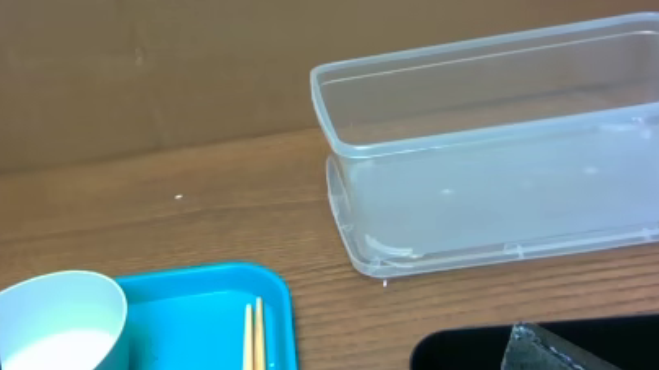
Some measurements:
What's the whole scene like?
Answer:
A wooden surface with a plain brown backdrop holds a few containers. An empty-looking clear plastic box is at the upper right, and a bright blue tray with two thin wooden sticks is at the lower left beside a pale round container. A black object and a dark grey piece show at the lower right edge.
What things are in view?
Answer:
A clear plastic container, a blue tray, two thin wooden sticks, a pale round cup or bowl, and a black object with a grey piece by it are on a wooden surface.
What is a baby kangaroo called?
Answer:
A joey
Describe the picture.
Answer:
A clear rectangular container sits on a wooden surface, with a blue tray, a pale cup-like container and a black object nearer the camera.
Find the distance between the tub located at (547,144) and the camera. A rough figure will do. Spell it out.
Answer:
thirty-five centimetres
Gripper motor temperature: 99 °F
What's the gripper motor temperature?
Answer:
99 °F
